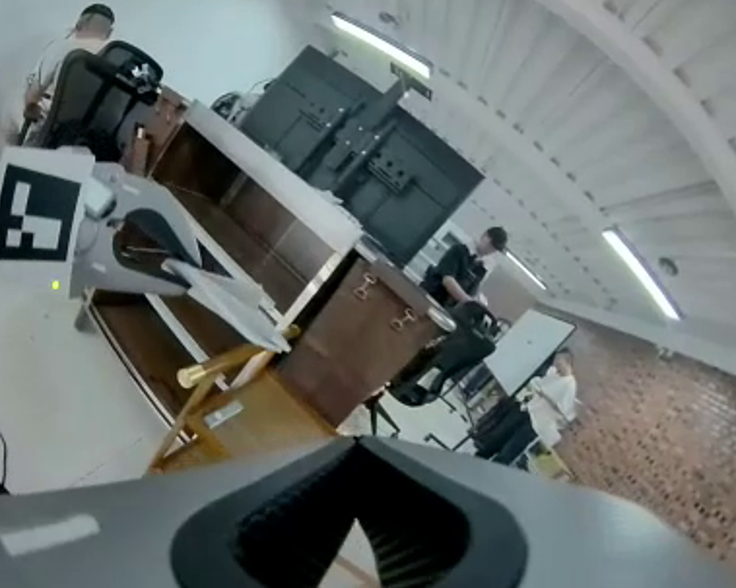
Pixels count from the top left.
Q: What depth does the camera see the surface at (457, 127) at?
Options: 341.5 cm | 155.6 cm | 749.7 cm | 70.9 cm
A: 341.5 cm
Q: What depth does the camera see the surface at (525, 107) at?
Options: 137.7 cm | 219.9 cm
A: 219.9 cm
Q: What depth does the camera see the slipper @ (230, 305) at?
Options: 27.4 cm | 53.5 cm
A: 27.4 cm
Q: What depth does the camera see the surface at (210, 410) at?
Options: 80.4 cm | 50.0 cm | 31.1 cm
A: 50.0 cm
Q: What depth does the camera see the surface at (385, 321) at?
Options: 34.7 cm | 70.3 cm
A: 70.3 cm
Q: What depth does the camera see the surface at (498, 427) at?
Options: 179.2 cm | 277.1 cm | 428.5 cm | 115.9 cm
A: 277.1 cm
